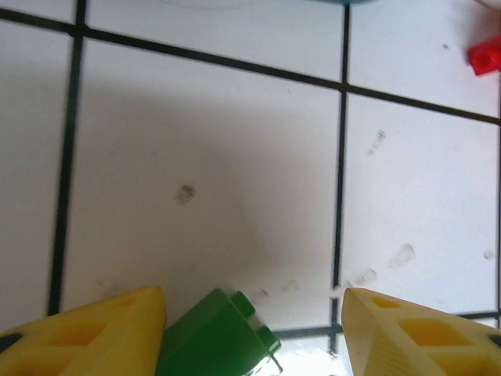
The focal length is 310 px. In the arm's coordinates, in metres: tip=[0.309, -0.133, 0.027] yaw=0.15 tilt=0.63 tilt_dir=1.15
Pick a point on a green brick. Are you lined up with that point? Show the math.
Green brick: at (215, 336)
Where the gripper would land if lowered straight down: (237, 290)
Gap right in the picture ≈ -0.011 m
Gap up in the picture ≈ -0.010 m
Picture right, in the arm's axes = (cos(yaw), sin(yaw)) = (cos(0.15), sin(0.15)) = (0.989, 0.149)
Picture up, in the arm's axes = (-sin(yaw), cos(yaw)) = (-0.149, 0.989)
Move = gap right · picture right + gap up · picture up = -0.011 · (0.989, 0.149) + (-0.010) · (-0.149, 0.989) = (-0.009, -0.012) m
New position = tip + move = (0.309, -0.133) + (-0.009, -0.012) = (0.300, -0.145) m
Length of the move = √((-0.009)² + (-0.012)²) = 0.015 m
Lined up (within 0.02 m)? 0.015 < 0.02, so yes
